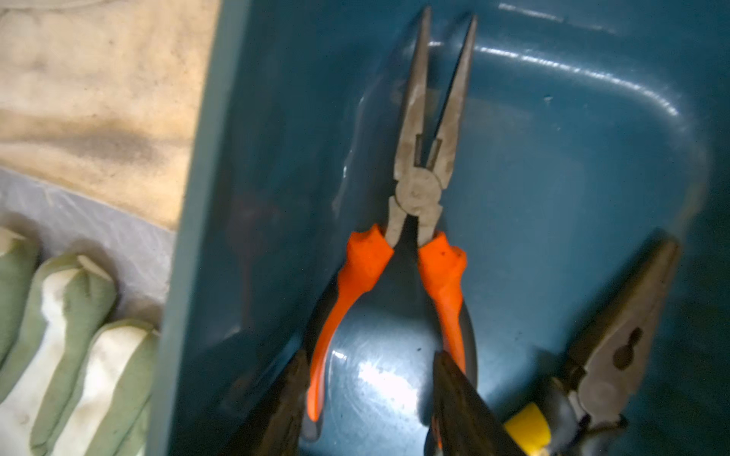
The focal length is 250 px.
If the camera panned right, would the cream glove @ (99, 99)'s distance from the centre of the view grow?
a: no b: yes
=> b
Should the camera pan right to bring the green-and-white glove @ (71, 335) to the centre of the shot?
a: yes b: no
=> b
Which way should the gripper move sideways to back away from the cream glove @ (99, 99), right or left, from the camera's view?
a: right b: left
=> a
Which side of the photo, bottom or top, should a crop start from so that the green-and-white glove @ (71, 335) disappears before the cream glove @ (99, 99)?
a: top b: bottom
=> b
